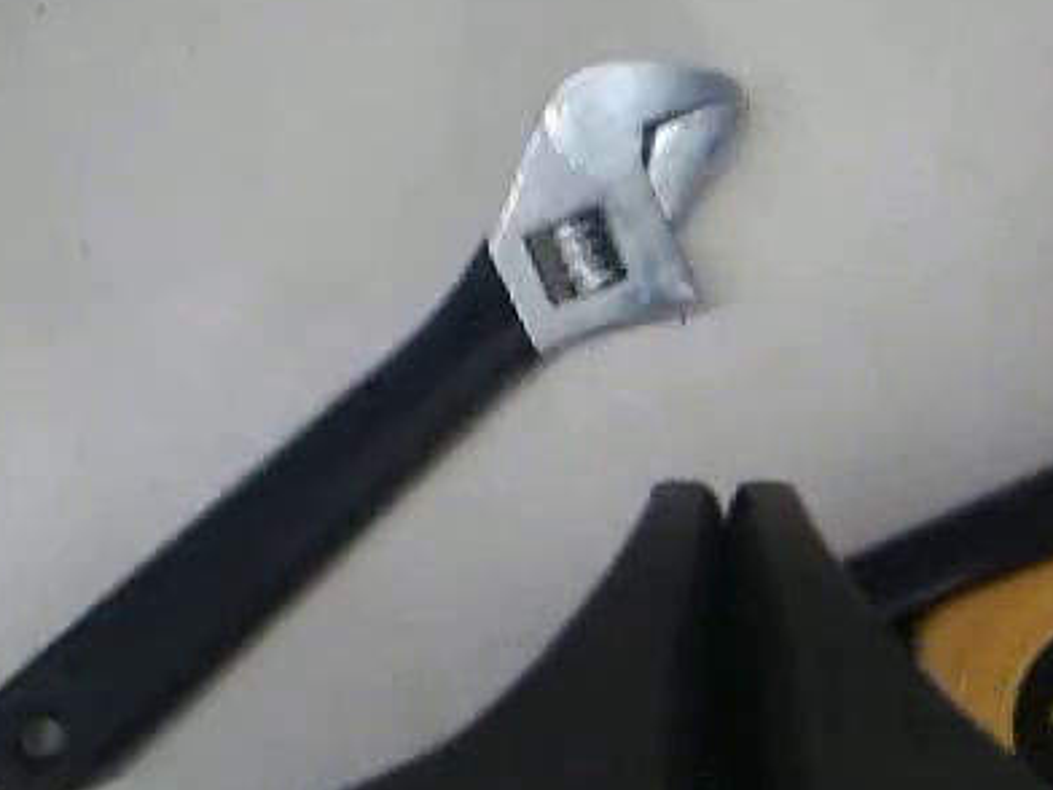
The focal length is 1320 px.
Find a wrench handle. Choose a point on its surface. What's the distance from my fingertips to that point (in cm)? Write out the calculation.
Where the fingertips would meet: pixel (707, 622), depth ≈ 12.0 cm
Wrench handle: pixel (98, 691), depth ≈ 24.5 cm
Forward = object depth - fingertip depth = 24.5 - 12.0 = 12.5 cm
Right of the fingertips ≈ -11.0 cm
Down from the fingertips ≈ 4.7 cm
Distance = √(forward² + right² + down²) = √(12.5² + (-11.0)² + 4.7²) = 17.3 cm
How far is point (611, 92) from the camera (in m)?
0.266
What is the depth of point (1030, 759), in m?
0.213
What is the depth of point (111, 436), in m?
0.263
